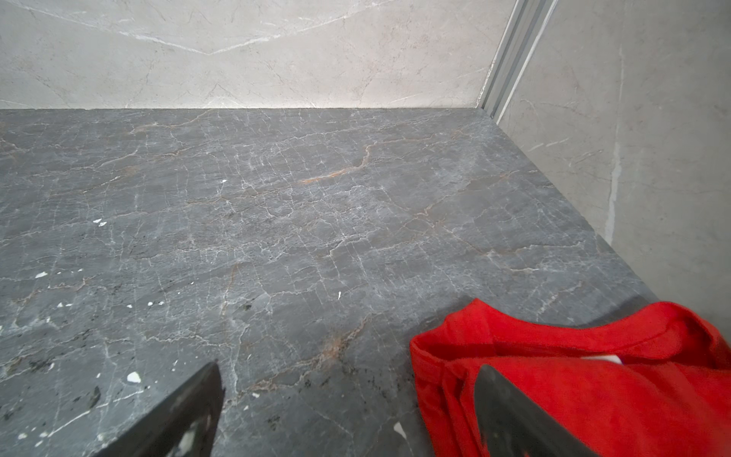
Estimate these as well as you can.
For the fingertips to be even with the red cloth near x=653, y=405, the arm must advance 0.017 m.
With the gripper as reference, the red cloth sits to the right.
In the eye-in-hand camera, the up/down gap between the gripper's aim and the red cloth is 0.048 m down.
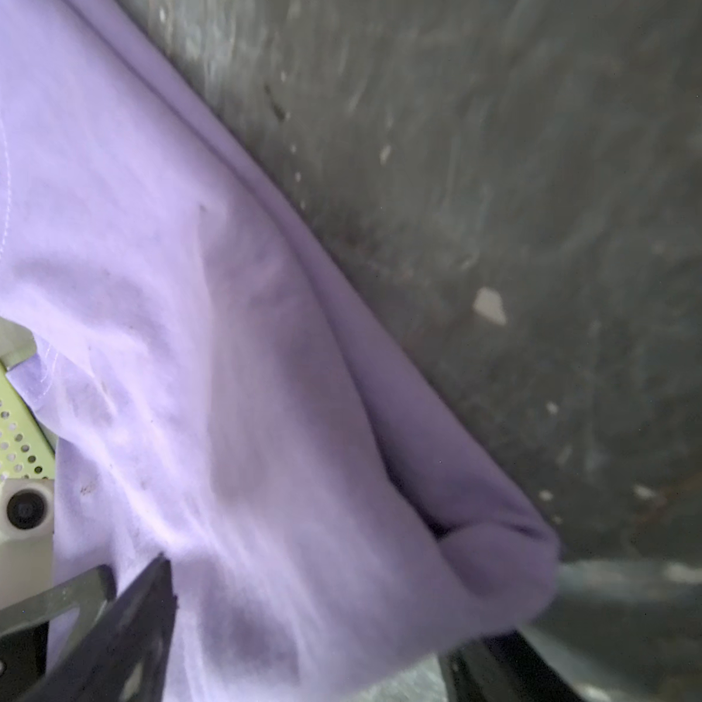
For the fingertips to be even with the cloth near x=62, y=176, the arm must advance 0.055 m.
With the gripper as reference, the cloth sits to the left.
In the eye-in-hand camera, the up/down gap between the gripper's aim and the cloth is 0.079 m up.
